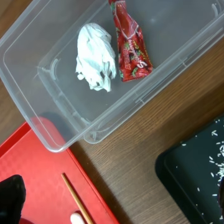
What's the sideways correction so the jaws line up with the red wrapper @ 129,40? Measure in metres. Round it.
Answer: right 0.01
Could you work out the full three-part move from my fingertips to the white tissue @ 95,56? Measure in metres. Round it.
Answer: left 0.04, up 0.02, forward 0.25
you need to point at the red wrapper @ 129,40 - up or down in your camera picture?
Answer: up
Sideways move to line up with the black tray @ 185,168, please. Measure in metres. Round it.
Answer: right 0.10
